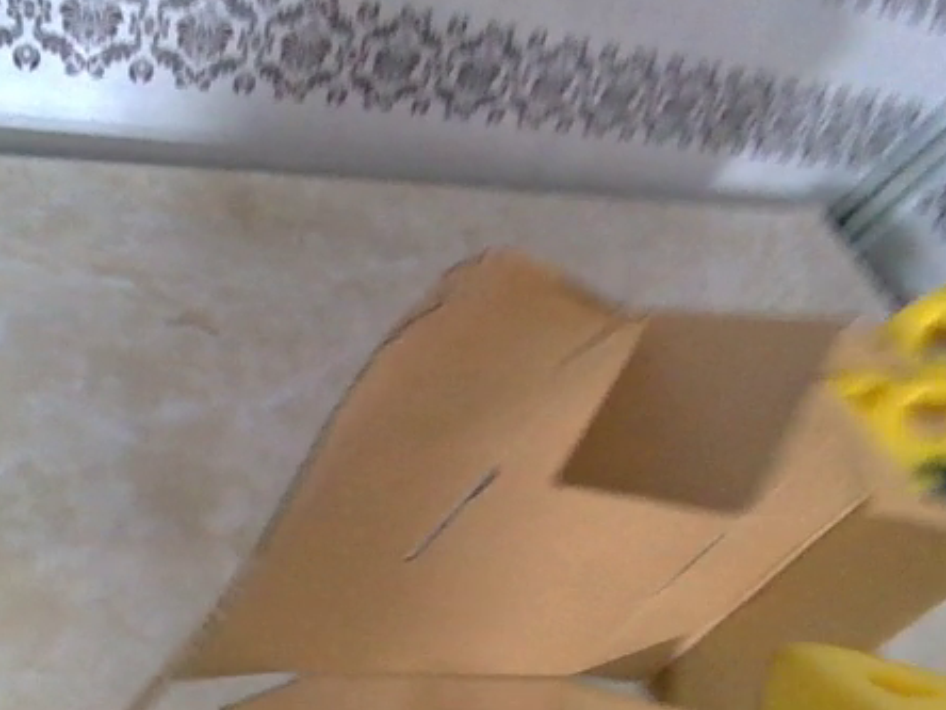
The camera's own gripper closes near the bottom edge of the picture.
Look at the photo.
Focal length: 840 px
does the gripper's pointing line pass within 4.4 centimetres of the box seen at (x=678, y=459)
=> No.
What distance along the pointing axis separates the jaws from the box seen at (x=678, y=459)? Write numbers in words.
=> Nine centimetres.
